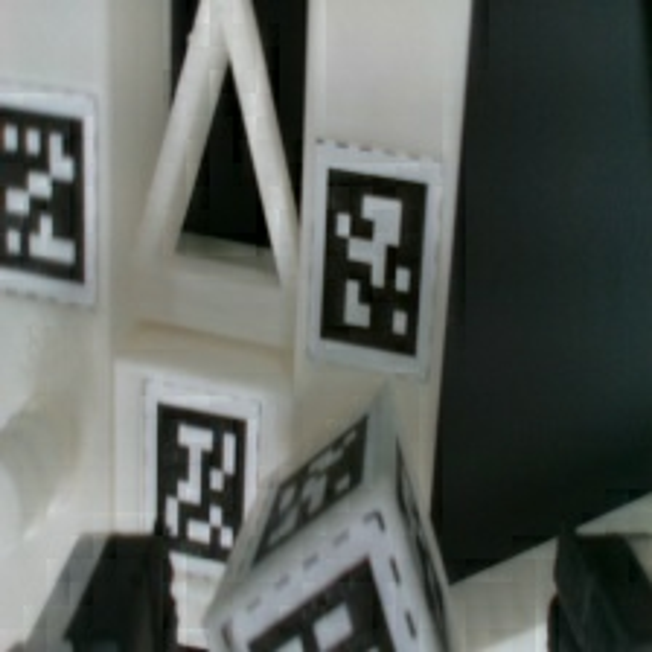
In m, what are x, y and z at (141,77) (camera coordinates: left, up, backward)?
(0.044, 0.032, -0.108)

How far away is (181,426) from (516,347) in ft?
0.472

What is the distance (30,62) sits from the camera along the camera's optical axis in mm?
96

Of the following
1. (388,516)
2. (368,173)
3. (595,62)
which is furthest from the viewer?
(595,62)

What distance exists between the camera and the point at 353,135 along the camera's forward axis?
9.1 centimetres

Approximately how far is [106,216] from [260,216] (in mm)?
97

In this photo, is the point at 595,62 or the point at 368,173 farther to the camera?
the point at 595,62

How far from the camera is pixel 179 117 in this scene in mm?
103

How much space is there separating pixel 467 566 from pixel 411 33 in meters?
0.158

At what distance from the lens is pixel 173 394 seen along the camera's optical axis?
10.2 cm

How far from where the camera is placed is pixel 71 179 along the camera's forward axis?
0.098 metres

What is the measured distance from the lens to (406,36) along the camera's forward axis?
0.088 meters

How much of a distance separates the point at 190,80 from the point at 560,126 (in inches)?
5.75

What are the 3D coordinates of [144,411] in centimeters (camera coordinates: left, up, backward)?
(4.2, -1.1, -10.3)

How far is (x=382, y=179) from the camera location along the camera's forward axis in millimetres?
92

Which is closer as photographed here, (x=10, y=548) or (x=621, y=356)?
(x=10, y=548)

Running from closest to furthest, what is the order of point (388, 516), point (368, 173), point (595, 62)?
point (388, 516)
point (368, 173)
point (595, 62)

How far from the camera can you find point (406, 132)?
90 millimetres

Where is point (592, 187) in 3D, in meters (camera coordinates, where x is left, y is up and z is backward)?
(-0.104, 0.030, -0.184)

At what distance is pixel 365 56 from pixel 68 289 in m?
0.071

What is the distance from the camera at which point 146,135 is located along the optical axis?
112mm

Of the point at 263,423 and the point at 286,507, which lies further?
the point at 263,423

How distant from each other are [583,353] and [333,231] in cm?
14.5
